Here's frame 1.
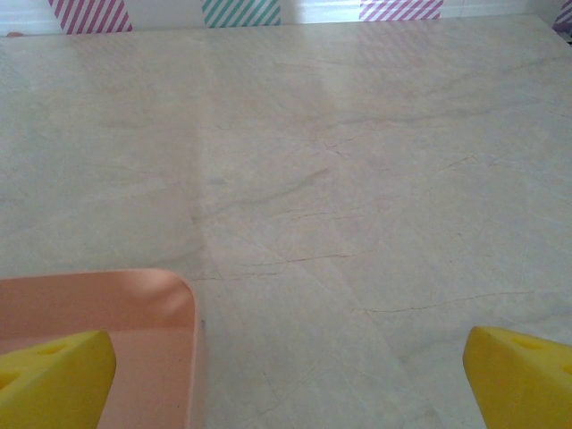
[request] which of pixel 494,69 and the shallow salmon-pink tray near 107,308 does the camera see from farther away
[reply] Pixel 494,69 lies farther out.
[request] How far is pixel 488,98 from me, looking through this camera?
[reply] 28.4 cm, roughly.
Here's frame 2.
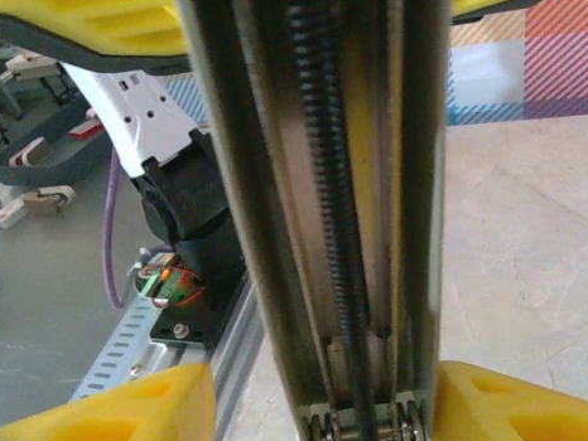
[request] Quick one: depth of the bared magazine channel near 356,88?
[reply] Its depth is about 5.5 cm.
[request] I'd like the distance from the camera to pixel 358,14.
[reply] The camera is 5.0 cm from pixel 358,14.
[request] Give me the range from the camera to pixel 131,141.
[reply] I'd say 39.6 cm.
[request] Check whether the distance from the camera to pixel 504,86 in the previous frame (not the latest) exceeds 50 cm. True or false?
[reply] False
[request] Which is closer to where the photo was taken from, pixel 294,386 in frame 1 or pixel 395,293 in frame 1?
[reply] Pixel 294,386 in frame 1, I think.
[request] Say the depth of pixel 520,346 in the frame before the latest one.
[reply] The depth is 7.6 cm.
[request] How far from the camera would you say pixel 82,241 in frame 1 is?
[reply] Estimated at 20.9 cm.
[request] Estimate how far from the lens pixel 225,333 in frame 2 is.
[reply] It's about 45.6 cm away.
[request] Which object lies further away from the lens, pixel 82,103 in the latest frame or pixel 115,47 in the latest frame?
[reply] I'd go with pixel 82,103 in the latest frame.
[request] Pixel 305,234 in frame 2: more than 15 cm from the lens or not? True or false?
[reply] False
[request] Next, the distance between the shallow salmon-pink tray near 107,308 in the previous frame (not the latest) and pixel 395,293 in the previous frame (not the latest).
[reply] About 13.7 cm.
